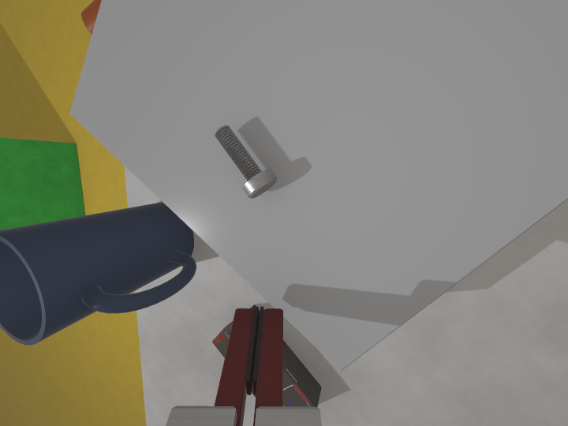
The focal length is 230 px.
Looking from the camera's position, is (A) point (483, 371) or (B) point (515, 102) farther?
(A) point (483, 371)

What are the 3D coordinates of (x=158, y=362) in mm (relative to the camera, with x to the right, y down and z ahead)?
(-145, 173, 271)

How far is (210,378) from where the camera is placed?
9.72 inches

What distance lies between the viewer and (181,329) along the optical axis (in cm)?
24.8

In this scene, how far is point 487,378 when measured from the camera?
15.7 centimetres

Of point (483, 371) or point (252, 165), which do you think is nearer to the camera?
point (252, 165)

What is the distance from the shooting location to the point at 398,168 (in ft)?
0.299

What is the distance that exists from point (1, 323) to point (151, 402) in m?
0.226

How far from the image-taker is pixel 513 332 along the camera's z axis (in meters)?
0.147

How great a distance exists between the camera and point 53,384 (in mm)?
1788

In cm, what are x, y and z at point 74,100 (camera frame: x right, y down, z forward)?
(-12.7, -6.8, 14.3)

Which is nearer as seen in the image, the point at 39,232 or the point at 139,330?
the point at 39,232

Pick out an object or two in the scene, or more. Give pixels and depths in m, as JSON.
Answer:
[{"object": "mug", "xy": [89, 267], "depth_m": 0.138}, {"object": "bolt", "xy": [245, 163], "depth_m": 0.100}, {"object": "box", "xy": [346, 137], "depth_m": 0.095}]

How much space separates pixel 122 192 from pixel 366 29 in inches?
53.42

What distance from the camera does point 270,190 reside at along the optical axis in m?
0.111

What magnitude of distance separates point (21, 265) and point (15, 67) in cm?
186.1

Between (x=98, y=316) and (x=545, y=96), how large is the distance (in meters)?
1.933

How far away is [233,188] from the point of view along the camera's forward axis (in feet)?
0.384
